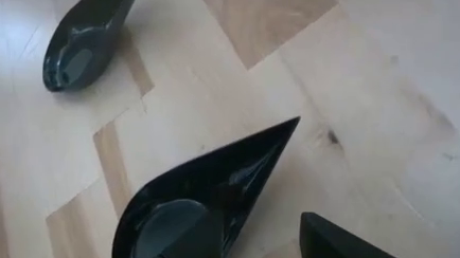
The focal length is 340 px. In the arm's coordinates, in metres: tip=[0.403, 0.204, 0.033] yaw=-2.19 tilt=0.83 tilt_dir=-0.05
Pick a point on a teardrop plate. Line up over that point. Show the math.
Teardrop plate: pixel (218, 181)
Going straight down, the gripper lands at: (288, 232)
Error right in the picture: about -0.017 m
Error up in the picture: about 0.017 m
Picture right, in the arm's axes = (cos(yaw), sin(yaw)) = (cos(-2.19), sin(-2.19)) = (-0.580, -0.814)
Picture up, in the arm's axes = (-sin(yaw), cos(yaw)) = (0.814, -0.580)
Move = error right * picture right + error up * picture up = -0.017 * (-0.580, -0.814) + 0.017 * (0.814, -0.580) = (0.024, 0.004) m
New position = tip + move = (0.403, 0.204) + (0.024, 0.004) = (0.427, 0.208) m
Distance to move = sqrt(0.024^2 + 0.004^2) = 0.024 m
Lined up already (within 0.02 m)? 0.024 >= 0.02, so no
